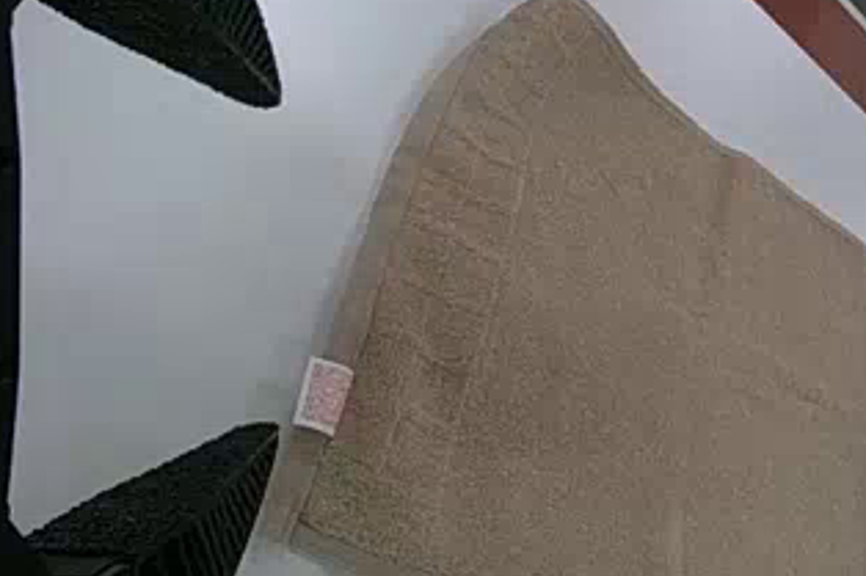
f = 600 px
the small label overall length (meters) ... 0.026
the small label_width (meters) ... 0.017
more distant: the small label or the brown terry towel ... brown terry towel
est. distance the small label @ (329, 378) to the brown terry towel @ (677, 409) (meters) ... 0.197
